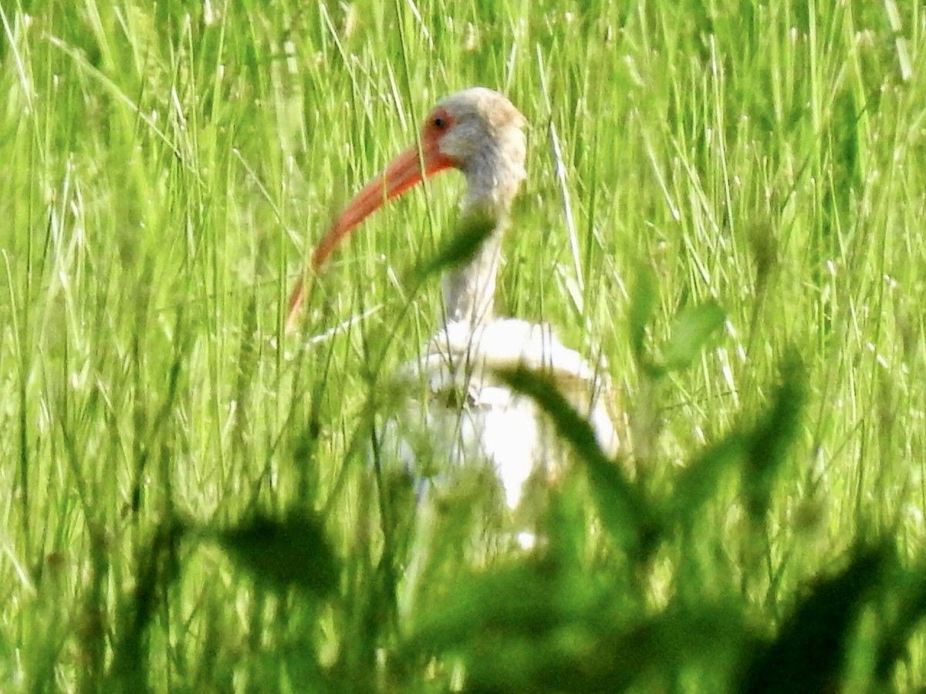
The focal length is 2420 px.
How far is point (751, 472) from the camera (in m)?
0.907
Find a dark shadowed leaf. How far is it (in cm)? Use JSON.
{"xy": [598, 466], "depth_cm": 89.1}
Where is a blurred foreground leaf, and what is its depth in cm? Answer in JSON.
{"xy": [284, 552], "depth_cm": 88.6}
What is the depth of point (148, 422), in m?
1.088
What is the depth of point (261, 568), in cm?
88.4
